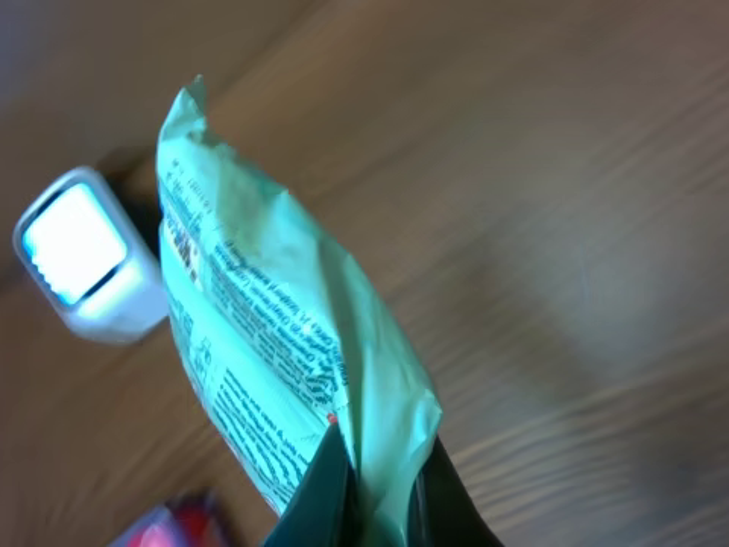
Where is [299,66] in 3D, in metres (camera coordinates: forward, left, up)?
(0.423, 0.055, 0.178)

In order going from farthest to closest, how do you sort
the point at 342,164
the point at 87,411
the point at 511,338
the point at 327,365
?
1. the point at 87,411
2. the point at 342,164
3. the point at 511,338
4. the point at 327,365

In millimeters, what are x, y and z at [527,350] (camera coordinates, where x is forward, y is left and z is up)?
(308, -103, -48)

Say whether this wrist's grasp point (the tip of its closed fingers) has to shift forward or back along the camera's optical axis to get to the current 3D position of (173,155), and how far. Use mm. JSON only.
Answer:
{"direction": "forward", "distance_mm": 18}

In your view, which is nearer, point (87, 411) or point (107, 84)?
point (107, 84)

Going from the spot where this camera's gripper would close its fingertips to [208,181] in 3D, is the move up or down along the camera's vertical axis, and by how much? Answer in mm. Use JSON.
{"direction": "up", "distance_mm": 55}

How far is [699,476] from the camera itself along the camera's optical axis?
0.849ft

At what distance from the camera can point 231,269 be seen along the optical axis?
0.104 metres

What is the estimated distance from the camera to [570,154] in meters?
0.311

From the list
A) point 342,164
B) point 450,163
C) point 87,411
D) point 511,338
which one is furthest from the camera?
point 87,411

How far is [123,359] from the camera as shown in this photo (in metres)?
0.473

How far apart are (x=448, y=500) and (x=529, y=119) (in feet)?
1.019

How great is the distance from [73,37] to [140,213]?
16.5 centimetres

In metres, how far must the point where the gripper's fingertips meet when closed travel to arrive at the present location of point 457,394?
0.241

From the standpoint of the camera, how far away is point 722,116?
10.82 inches

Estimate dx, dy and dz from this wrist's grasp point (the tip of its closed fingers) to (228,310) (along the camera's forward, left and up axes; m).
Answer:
(0.014, 0.033, 0.026)

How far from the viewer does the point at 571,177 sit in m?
0.309

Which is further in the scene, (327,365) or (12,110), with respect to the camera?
(12,110)

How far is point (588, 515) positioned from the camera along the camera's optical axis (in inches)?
11.06

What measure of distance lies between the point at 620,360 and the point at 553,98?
0.569 ft

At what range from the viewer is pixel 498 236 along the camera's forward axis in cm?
32.6

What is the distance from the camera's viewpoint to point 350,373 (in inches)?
3.33

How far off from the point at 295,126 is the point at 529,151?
196 mm

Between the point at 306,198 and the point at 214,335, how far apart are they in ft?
0.969

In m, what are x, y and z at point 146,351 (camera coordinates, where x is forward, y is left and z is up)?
(0.461, 0.201, -0.072)

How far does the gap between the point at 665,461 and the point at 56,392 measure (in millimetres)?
541
